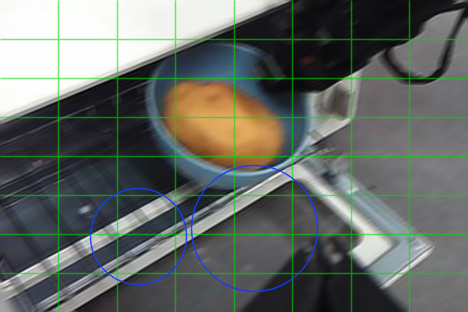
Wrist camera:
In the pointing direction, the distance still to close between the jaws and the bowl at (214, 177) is twelve inches.
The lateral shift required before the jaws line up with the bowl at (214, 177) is three inches left.
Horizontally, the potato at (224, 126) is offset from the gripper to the left.
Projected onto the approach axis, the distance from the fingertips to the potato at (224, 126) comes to thirteen inches.
